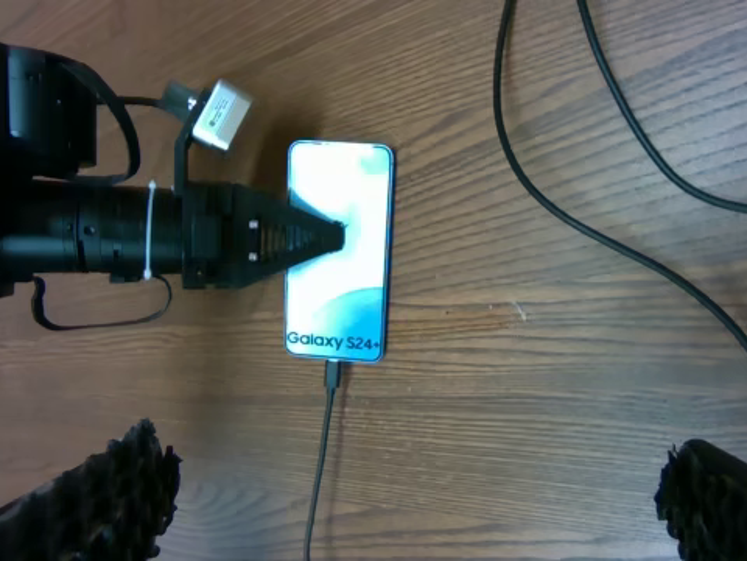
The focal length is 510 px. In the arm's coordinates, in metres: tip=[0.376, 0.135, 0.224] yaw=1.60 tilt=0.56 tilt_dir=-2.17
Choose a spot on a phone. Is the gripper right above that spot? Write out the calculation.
Phone: pixel (340, 172)
Spot straight below the gripper: (611, 300)
Gap right in the image ≈ -0.192 m
Gap up in the image ≈ 0.083 m
Image right, in the arm's axes = (cos(yaw), sin(yaw)) = (cos(1.60), sin(1.60)) = (-0.029, 1.000)
Image up, in the arm's axes = (-sin(yaw), cos(yaw)) = (-1.000, -0.029)
Move = gap right × image right + gap up × image up = -0.192 × (-0.029, 1.000) + 0.083 × (-1.000, -0.029) = (-0.077, -0.194) m
New position = tip + move = (0.376, 0.135) + (-0.077, -0.194) = (0.299, -0.059) m
Length of the move = √((-0.077)² + (-0.194)²) = 0.209 m
Lined up (within 0.02 m)? 0.209 ≥ 0.02, so no
